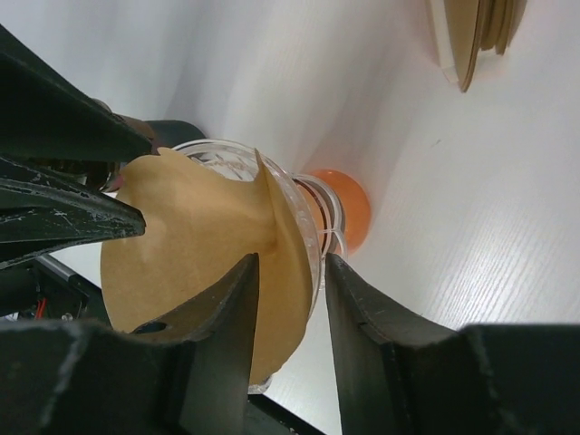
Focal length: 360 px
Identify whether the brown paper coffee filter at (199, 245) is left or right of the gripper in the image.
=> left
